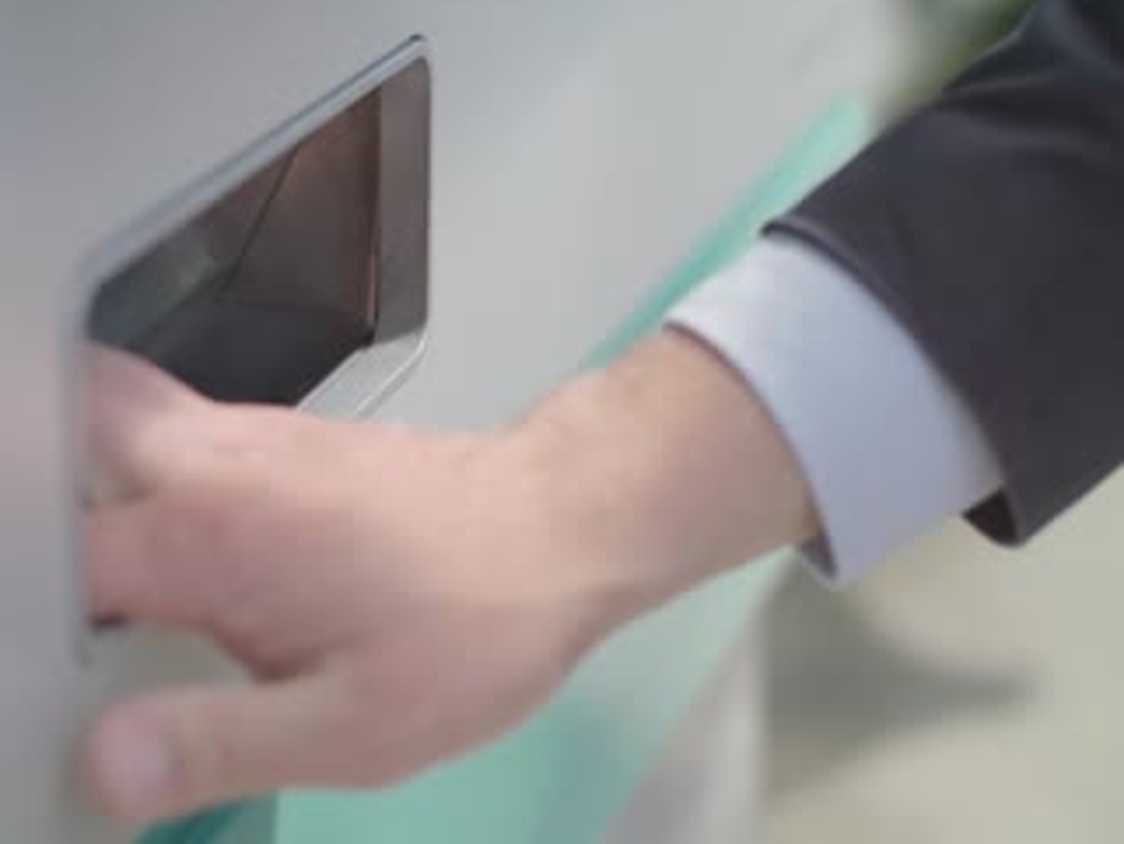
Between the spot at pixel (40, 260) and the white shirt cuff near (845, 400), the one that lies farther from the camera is the white shirt cuff near (845, 400).
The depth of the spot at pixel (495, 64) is 96.0 cm.
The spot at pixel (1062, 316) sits 90.0 cm from the camera.
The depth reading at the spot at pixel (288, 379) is 94.3 cm.
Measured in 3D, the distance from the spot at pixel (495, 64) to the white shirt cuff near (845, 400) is 13.9 cm.
